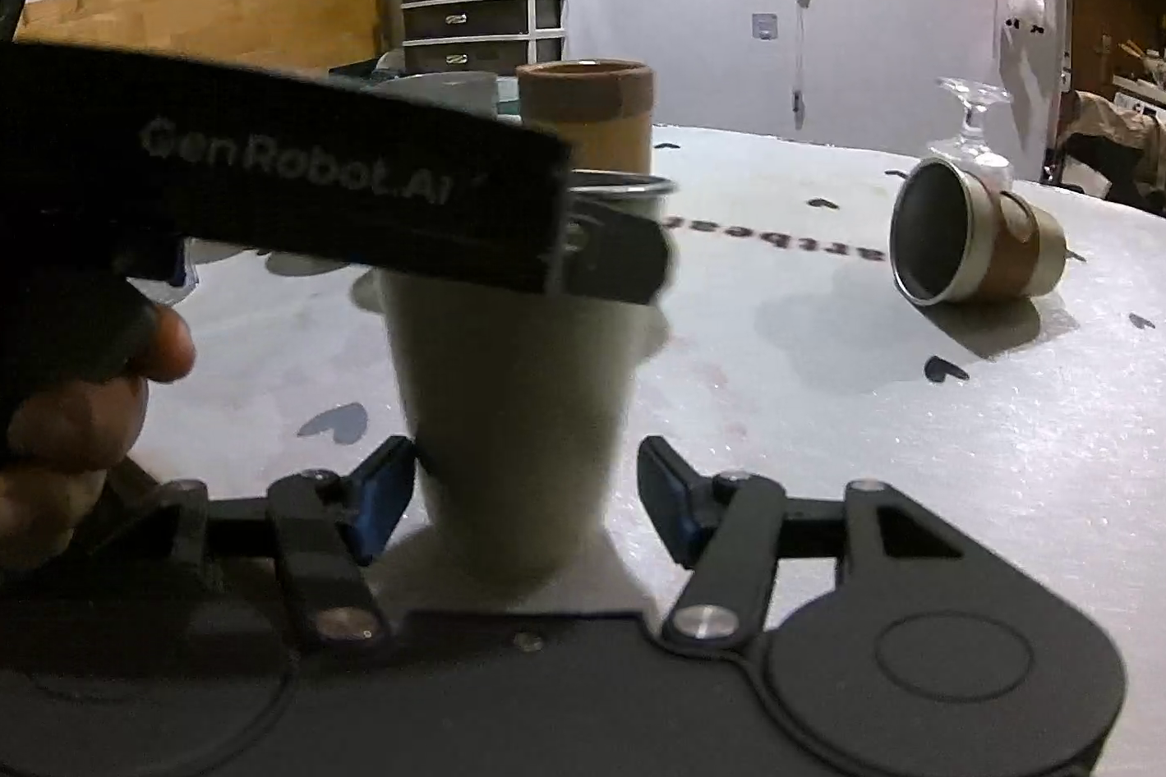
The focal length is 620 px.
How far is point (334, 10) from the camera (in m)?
1.374
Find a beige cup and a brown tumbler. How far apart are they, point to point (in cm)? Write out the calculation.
Beige cup: at (980, 240), depth ≈ 25.0 cm
Brown tumbler: at (597, 106), depth ≈ 27.8 cm
Offset across the image ≈ 20.6 cm
Depth offset = 27.8 - 25.0 = 2.8 cm
Distance = √(offset across the image² + depth offset²) = √(20.6² + 2.8²) = 20.8 cm
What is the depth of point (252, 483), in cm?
20.5
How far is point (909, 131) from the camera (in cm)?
104.9
